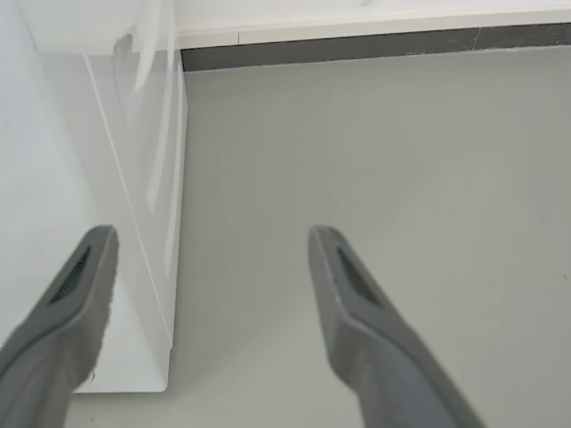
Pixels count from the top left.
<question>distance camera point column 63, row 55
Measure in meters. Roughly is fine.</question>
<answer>0.21 m</answer>
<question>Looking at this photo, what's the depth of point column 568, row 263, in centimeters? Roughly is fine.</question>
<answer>60 cm</answer>
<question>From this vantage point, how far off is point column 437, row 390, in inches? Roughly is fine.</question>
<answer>3 in</answer>
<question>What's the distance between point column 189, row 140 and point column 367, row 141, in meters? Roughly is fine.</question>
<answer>0.27 m</answer>
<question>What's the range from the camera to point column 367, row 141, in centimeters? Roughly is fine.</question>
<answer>74 cm</answer>
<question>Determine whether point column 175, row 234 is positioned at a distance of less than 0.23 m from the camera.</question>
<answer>no</answer>
